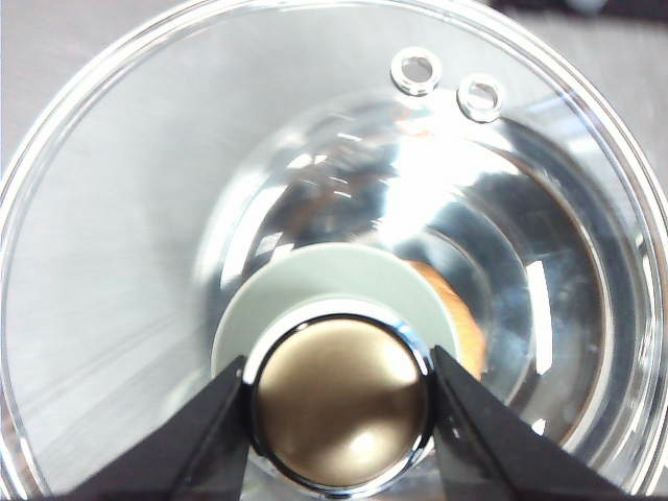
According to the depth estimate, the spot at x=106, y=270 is 39.1cm from the camera.
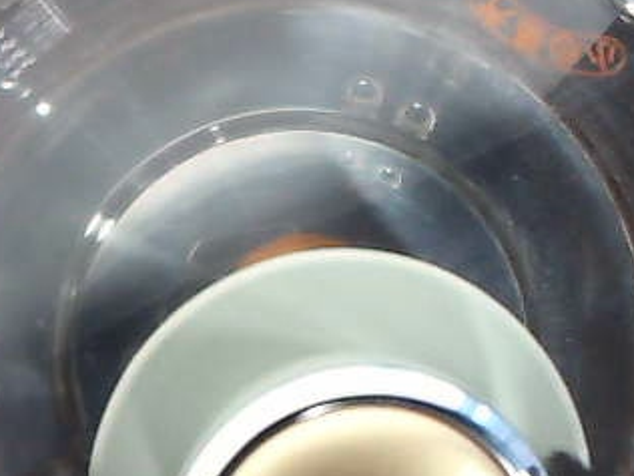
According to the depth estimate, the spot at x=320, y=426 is 9.9cm from the camera.
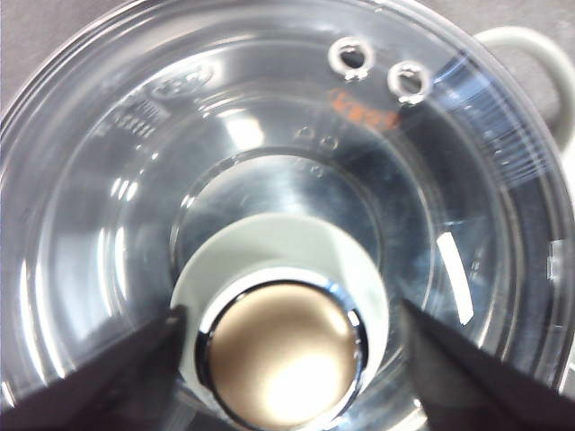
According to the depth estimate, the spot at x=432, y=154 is 20.3cm from the camera.
